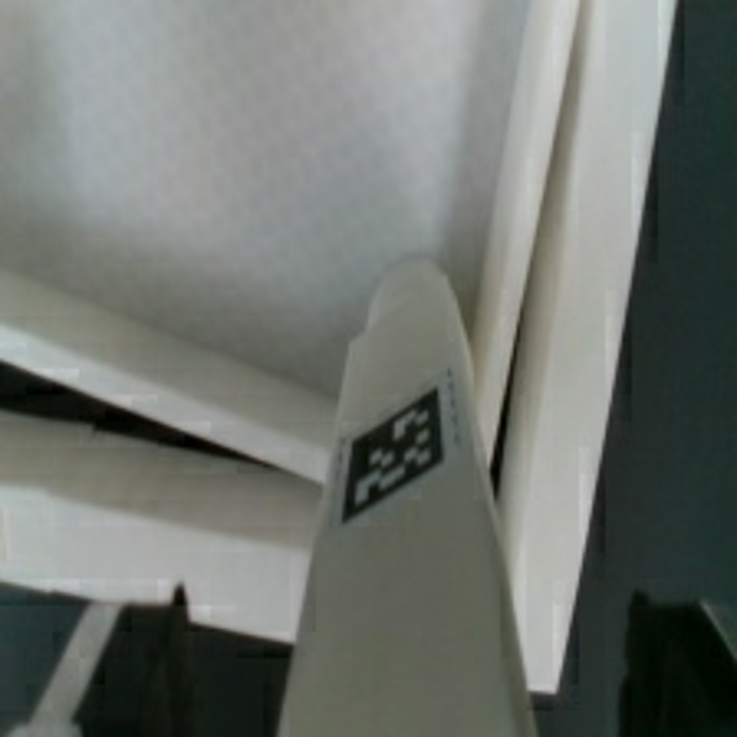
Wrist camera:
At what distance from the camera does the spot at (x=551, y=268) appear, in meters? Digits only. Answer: 0.154
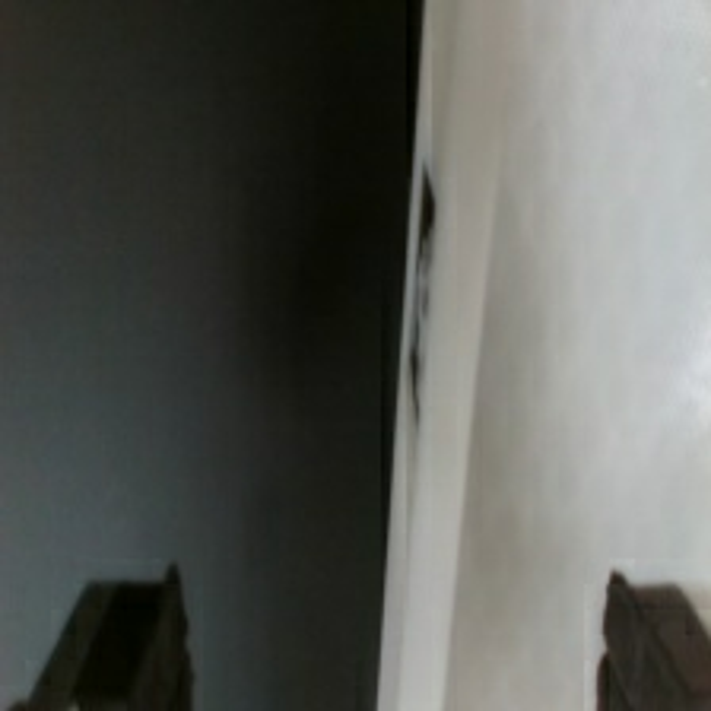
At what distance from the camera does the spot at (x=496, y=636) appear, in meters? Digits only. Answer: 0.105
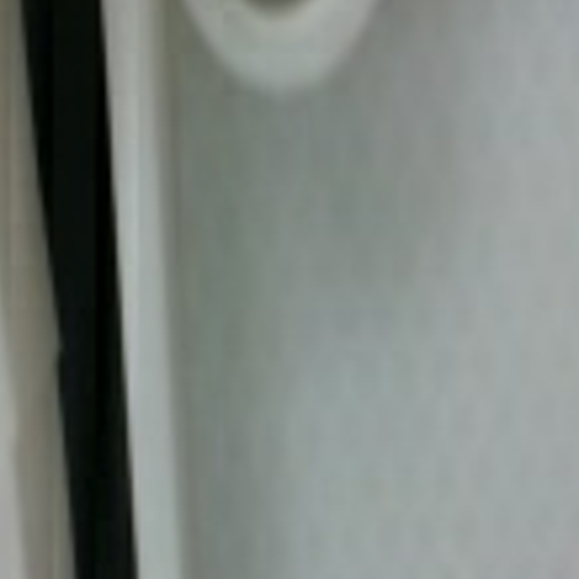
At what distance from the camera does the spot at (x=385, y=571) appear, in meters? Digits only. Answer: 0.155
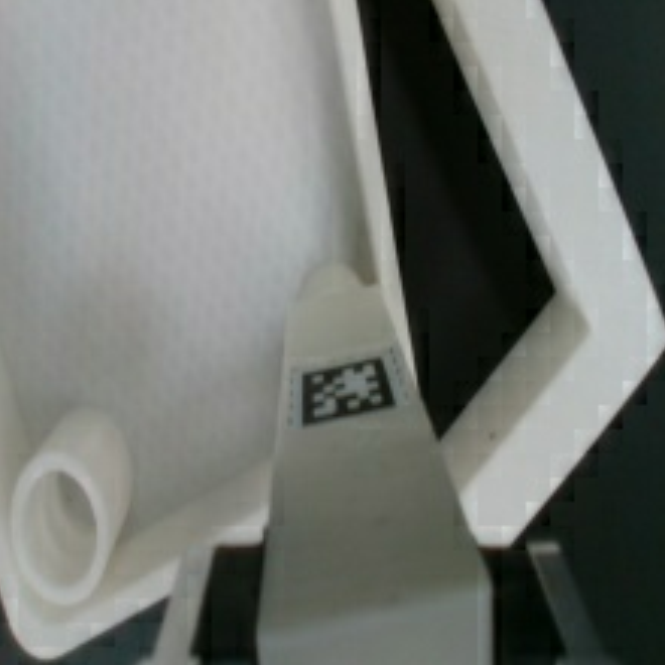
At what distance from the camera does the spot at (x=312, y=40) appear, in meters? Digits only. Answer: 0.170
